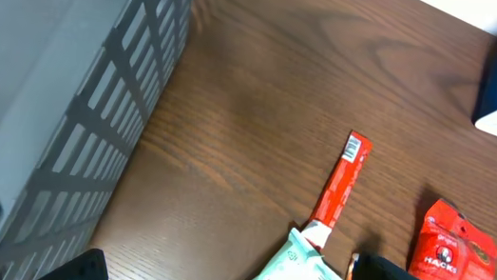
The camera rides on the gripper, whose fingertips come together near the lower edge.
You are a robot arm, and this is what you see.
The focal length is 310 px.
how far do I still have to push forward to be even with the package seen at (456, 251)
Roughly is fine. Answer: Approx. 7in
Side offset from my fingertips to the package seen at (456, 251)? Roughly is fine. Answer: Right by 10in
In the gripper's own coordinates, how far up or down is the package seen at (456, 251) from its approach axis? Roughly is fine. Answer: Down by 7in
